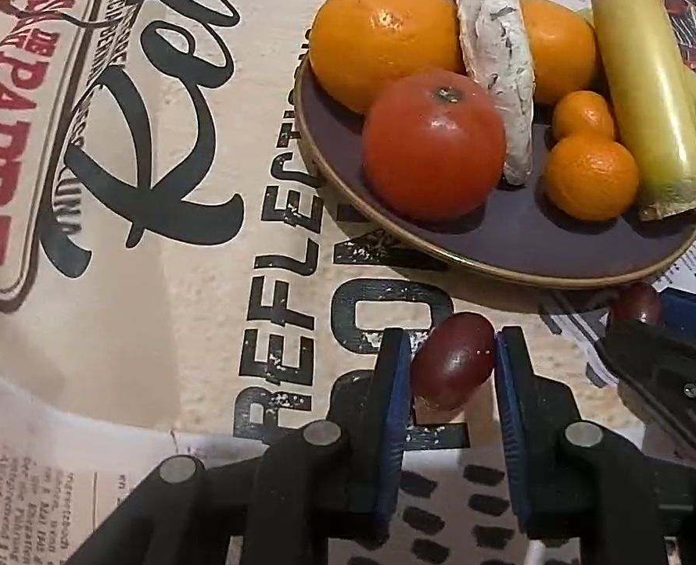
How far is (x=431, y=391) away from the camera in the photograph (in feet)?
0.389

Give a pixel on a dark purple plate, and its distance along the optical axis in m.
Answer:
[533,248], 0.162 m

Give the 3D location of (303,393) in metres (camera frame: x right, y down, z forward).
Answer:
(-0.015, 0.034, 0.145)

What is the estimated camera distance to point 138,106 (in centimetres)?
19.3

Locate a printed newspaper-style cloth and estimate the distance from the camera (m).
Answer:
(141, 153), 0.183 m

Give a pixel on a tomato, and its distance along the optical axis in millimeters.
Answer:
(435, 142), 135 millimeters

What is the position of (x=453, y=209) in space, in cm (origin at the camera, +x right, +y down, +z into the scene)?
(3.3, -2.3, 14.8)

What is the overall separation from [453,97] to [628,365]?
0.103m

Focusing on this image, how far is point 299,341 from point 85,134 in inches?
5.28

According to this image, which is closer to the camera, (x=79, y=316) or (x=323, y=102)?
(x=79, y=316)

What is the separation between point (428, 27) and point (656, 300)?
13.1cm

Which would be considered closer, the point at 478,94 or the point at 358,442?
the point at 358,442

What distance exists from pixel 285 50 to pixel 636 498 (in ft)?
0.778

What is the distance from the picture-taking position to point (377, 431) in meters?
0.085

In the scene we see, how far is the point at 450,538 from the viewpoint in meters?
0.122

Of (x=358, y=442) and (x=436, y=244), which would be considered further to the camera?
(x=436, y=244)

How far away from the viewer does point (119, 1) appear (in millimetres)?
240

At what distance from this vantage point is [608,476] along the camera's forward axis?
6.4cm

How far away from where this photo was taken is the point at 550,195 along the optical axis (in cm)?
16.6

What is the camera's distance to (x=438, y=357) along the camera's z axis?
0.383ft
